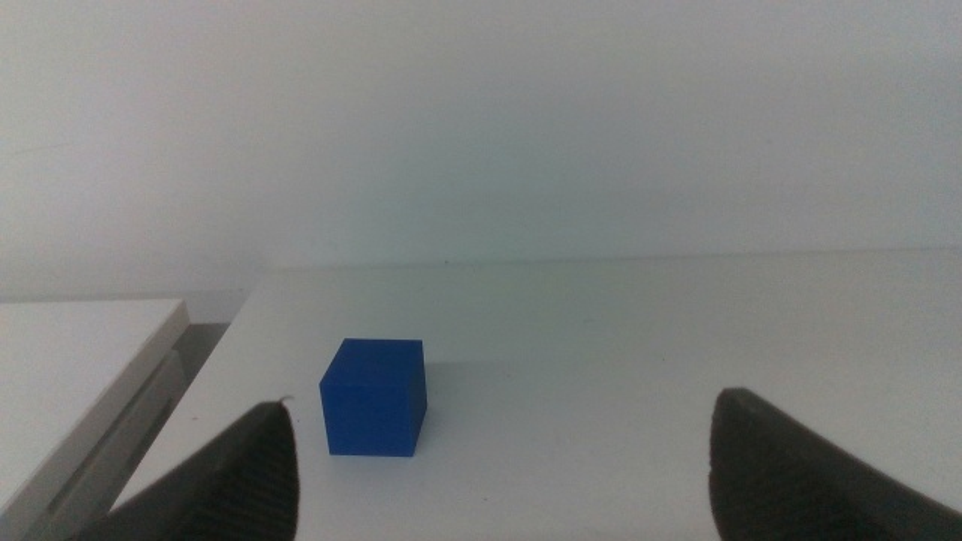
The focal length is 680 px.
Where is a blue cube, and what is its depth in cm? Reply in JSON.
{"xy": [372, 382], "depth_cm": 38.4}
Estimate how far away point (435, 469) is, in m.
0.40
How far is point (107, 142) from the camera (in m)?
0.59
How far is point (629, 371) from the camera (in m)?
0.48
